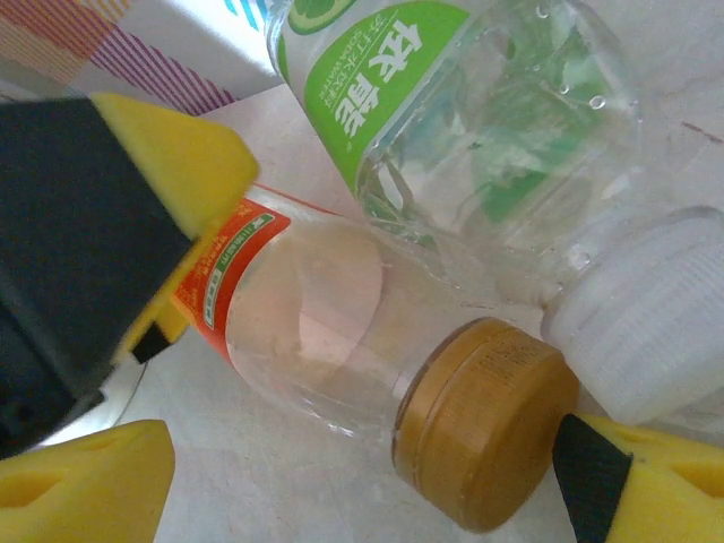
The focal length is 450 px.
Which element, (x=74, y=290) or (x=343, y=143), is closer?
(x=74, y=290)

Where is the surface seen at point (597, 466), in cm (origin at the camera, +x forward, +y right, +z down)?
(7.8, 4.3, 3.4)

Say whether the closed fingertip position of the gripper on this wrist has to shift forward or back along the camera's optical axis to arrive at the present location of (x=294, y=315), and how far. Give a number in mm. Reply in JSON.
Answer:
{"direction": "forward", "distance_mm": 21}

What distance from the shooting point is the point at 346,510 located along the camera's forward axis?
5.77 inches

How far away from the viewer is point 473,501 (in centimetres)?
8.3

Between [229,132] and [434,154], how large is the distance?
54 mm

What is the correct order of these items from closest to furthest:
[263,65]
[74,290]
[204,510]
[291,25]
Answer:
[74,290] → [291,25] → [204,510] → [263,65]

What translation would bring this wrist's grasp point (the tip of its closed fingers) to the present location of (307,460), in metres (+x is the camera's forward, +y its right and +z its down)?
(0.073, -0.020, 0.035)

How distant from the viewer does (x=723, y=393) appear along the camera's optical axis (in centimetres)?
8.6

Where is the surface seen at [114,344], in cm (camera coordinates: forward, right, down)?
(8.3, -4.6, 1.3)

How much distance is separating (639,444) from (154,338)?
18.7 centimetres

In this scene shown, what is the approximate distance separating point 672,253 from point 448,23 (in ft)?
0.19

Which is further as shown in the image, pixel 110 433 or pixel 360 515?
pixel 360 515

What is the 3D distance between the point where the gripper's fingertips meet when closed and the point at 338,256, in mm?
47

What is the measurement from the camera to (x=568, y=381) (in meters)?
0.09

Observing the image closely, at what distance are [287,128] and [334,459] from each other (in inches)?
6.63

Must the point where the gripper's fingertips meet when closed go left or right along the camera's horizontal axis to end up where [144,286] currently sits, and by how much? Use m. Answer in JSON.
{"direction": "left", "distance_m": 0.043}

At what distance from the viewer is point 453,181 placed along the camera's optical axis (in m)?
0.09

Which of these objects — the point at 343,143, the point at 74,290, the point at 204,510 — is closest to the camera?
the point at 74,290

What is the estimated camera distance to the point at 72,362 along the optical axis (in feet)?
0.26

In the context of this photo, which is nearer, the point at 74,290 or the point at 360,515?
the point at 74,290

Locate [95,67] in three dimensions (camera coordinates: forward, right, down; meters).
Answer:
(0.329, -0.195, -0.154)

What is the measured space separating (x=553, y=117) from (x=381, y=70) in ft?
0.12

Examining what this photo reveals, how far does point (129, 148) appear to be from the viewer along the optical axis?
0.293ft

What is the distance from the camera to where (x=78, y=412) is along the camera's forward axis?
0.09m

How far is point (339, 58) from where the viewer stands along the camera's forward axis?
107 mm

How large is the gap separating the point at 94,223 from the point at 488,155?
0.08 meters
